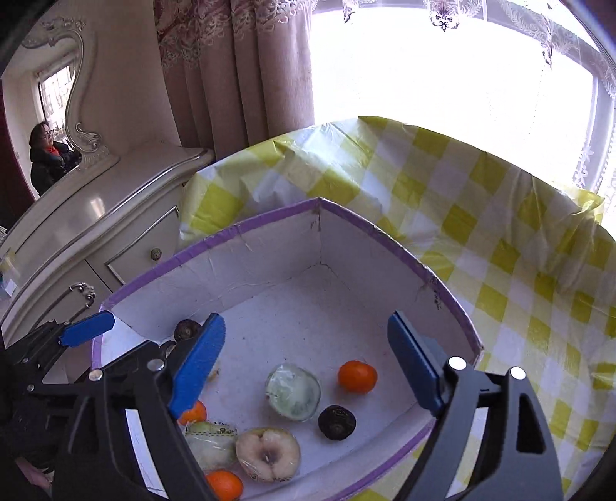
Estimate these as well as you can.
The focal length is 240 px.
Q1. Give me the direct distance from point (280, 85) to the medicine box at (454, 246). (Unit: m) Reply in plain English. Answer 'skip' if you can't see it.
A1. skip

